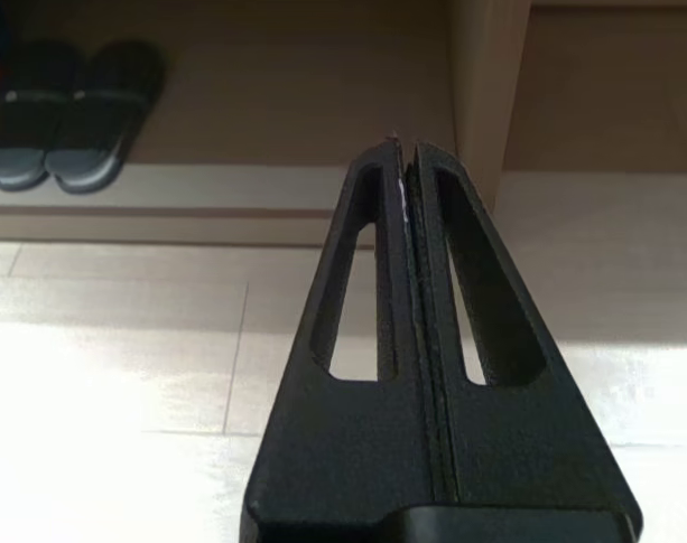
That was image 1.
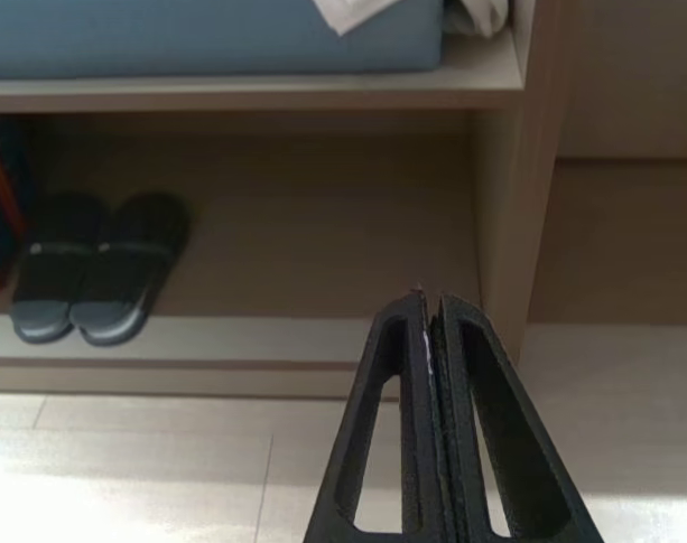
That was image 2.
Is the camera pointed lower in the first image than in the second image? Yes
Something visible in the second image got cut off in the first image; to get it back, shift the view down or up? Up
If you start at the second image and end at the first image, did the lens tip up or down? Down
